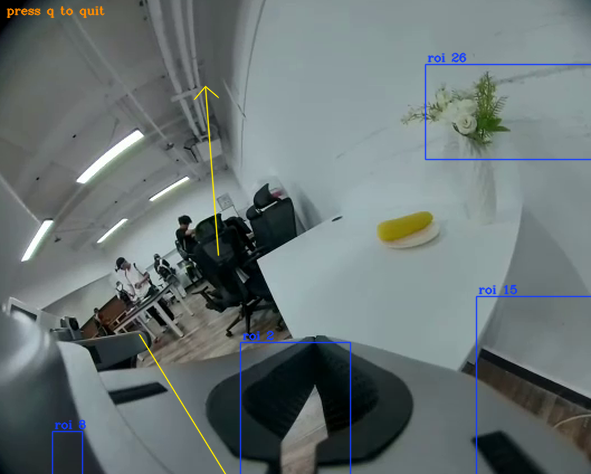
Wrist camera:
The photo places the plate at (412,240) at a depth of 1.2 ft.
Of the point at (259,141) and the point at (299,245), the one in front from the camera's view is the point at (299,245).
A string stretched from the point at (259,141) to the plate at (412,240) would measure 6.6 ft.
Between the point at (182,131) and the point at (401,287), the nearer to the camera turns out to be the point at (401,287).
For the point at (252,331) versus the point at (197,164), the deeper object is the point at (197,164).
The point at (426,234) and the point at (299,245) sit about 1.9 ft from each other.
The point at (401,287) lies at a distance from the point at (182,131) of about 14.2 ft.
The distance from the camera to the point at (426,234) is 1.2 ft.
